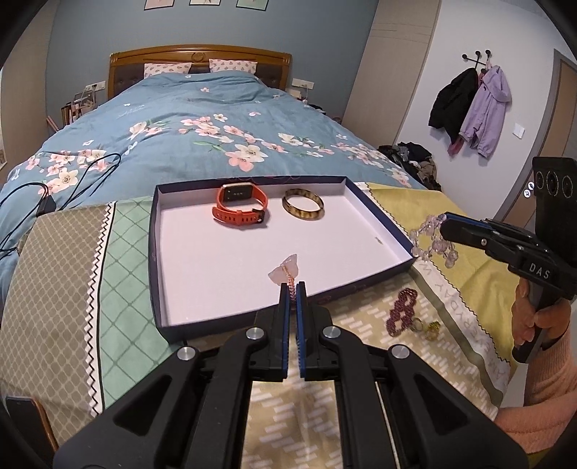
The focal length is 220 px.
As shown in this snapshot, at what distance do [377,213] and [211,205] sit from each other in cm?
23.8

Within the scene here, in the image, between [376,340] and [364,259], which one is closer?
[376,340]

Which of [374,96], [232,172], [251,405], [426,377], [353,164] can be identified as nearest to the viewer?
[426,377]

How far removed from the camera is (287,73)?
1.82m

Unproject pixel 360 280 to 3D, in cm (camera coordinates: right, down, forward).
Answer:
(6.7, 4.6, 20.2)

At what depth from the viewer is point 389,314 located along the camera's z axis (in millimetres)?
214

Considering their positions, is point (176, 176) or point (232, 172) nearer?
point (176, 176)

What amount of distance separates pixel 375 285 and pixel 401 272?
52 millimetres

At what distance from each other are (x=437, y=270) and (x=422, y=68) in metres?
2.11

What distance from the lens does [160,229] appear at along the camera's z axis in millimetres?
226

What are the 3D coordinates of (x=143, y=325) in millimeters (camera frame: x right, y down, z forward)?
(-124, 78, 145)

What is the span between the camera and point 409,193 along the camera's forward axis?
17.96 inches

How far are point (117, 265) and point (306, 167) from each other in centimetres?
51.8

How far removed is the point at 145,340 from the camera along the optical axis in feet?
0.45

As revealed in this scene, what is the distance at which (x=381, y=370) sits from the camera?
0.207 ft

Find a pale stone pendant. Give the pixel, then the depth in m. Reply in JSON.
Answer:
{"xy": [285, 271], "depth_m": 0.140}

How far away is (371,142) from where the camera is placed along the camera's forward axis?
213.3cm

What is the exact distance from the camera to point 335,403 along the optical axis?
0.14 m
